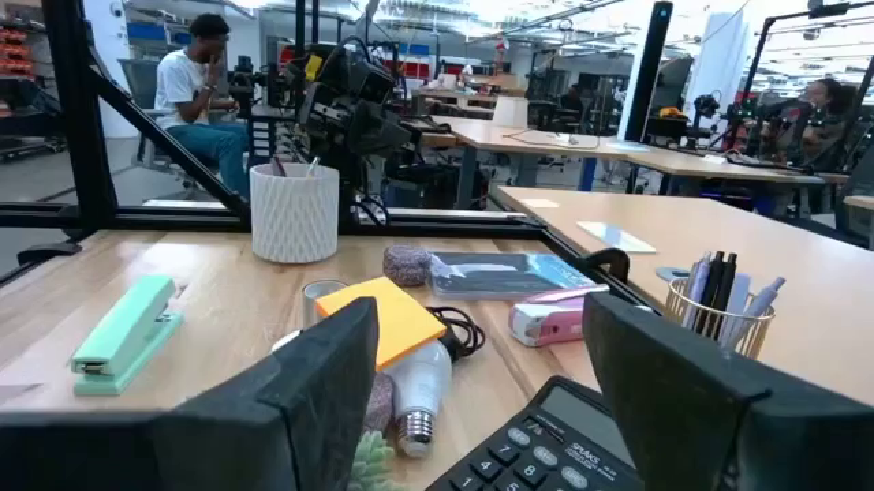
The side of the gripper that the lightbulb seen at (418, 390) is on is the left.
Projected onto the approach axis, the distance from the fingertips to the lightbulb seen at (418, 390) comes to 6 in.
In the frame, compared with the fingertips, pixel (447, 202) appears higher.
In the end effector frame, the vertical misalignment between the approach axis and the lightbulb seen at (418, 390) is 6 in down.
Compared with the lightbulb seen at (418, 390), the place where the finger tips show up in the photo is higher.
